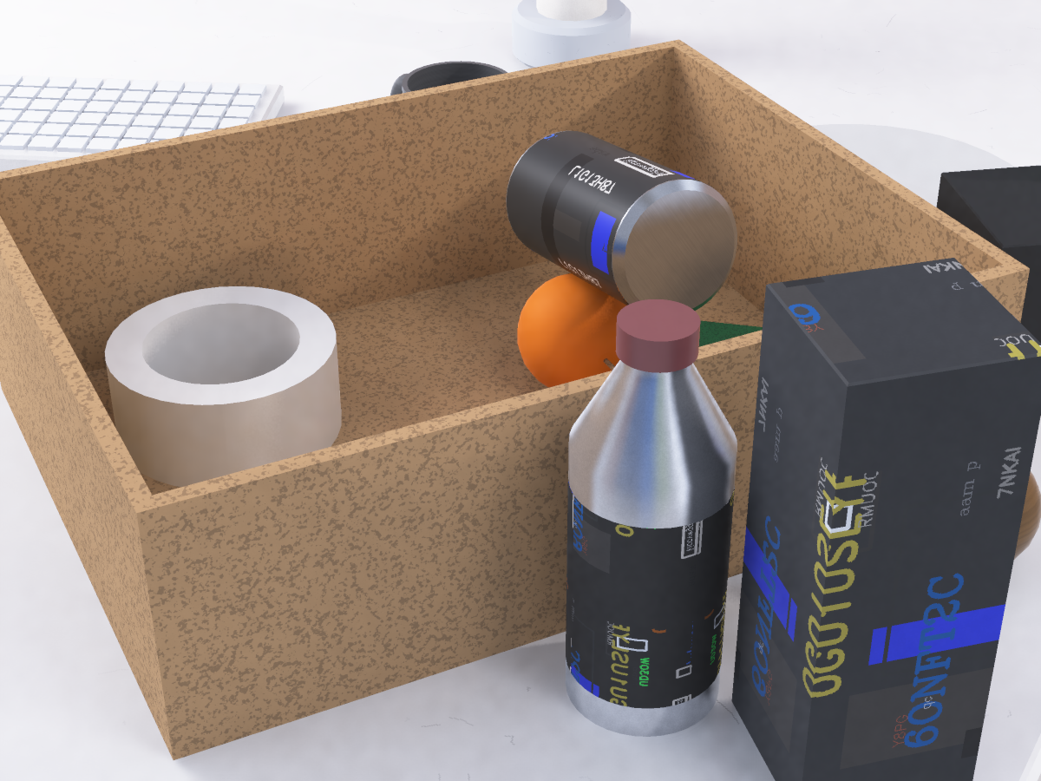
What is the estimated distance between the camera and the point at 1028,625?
29.94 inches

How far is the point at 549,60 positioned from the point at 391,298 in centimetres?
33.8

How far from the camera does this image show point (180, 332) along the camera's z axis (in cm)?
89.0

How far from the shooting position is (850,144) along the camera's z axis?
1.14m

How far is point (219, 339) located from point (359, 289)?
0.10 meters

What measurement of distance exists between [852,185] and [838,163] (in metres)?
0.01

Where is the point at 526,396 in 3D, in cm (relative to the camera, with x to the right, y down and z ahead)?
(0.2, 0.2, 69.2)

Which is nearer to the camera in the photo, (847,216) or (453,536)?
(453,536)

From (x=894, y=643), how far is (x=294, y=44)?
828 mm

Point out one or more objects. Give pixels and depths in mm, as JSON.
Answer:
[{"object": "bottle", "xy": [649, 532], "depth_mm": 649}, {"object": "can", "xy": [621, 220], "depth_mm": 799}]

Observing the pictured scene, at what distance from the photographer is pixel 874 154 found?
113.0 cm

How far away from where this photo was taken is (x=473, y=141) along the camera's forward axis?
0.97 m

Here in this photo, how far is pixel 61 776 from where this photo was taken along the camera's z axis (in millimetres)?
687

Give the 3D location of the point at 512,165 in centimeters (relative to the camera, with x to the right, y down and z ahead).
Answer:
(-0.5, -12.5, 98.5)

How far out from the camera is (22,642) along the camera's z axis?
0.75m

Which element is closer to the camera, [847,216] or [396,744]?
[396,744]

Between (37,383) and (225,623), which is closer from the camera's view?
(225,623)

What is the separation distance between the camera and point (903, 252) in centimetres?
84.6
